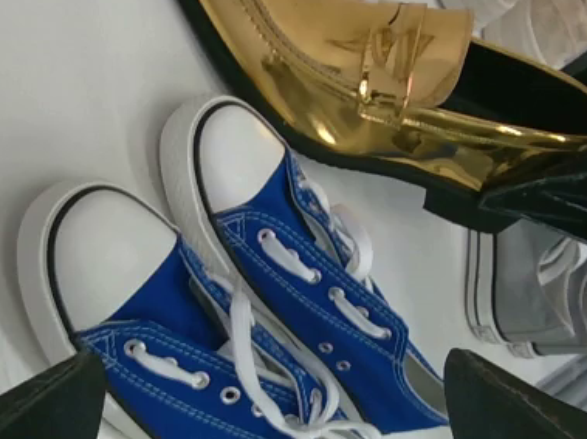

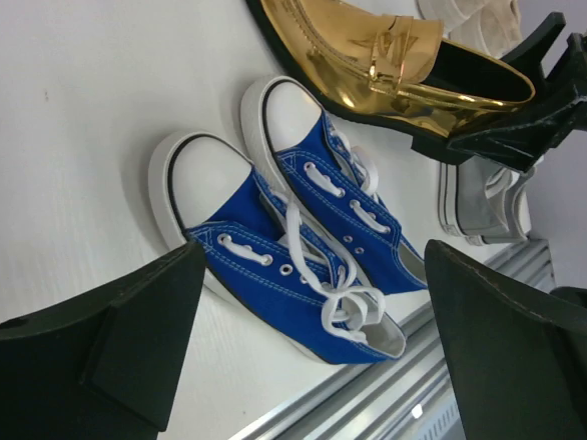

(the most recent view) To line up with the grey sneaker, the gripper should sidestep right.
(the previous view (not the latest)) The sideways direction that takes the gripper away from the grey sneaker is left.
